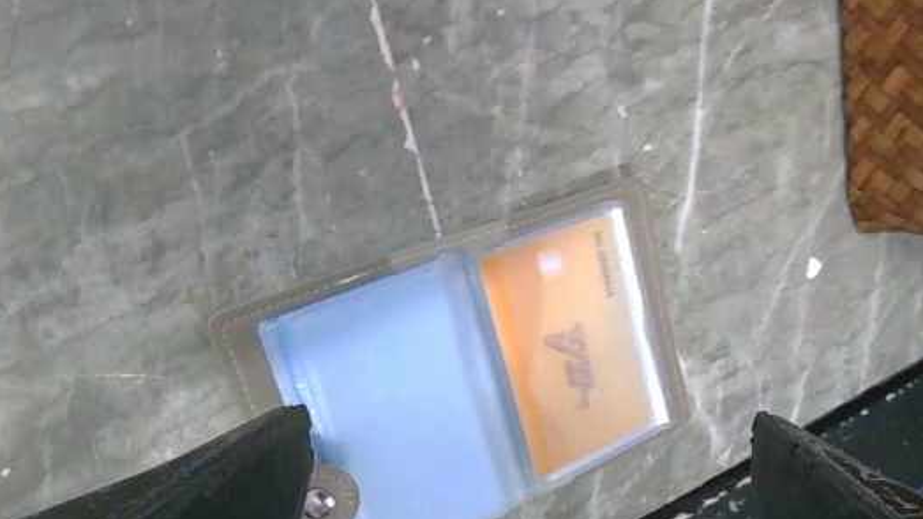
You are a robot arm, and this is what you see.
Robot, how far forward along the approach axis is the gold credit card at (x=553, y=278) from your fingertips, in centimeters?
10.5
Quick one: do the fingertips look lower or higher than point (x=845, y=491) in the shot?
higher
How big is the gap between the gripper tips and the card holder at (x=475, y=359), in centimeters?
11.3
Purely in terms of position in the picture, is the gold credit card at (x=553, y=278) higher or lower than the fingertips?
higher
